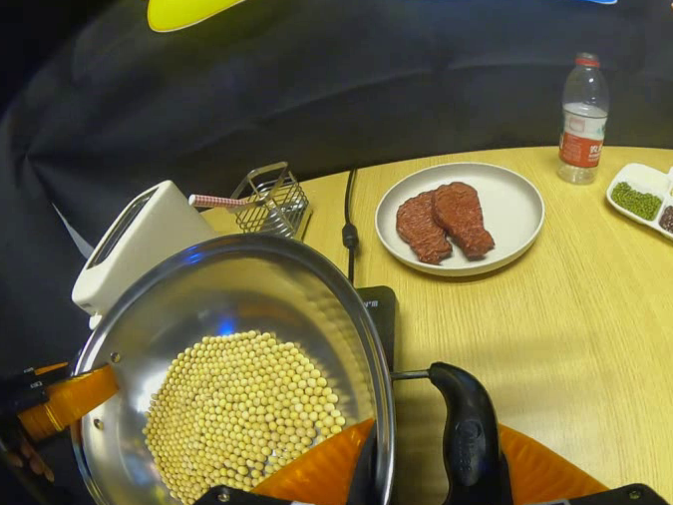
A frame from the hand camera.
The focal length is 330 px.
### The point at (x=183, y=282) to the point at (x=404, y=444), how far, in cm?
23.8 cm

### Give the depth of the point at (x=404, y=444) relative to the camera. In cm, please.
21.8 cm

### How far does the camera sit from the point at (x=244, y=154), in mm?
587 mm

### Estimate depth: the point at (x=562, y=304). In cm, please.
25.6 cm

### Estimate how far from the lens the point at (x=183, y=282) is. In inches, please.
9.6 in

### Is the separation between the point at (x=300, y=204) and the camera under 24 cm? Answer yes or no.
no

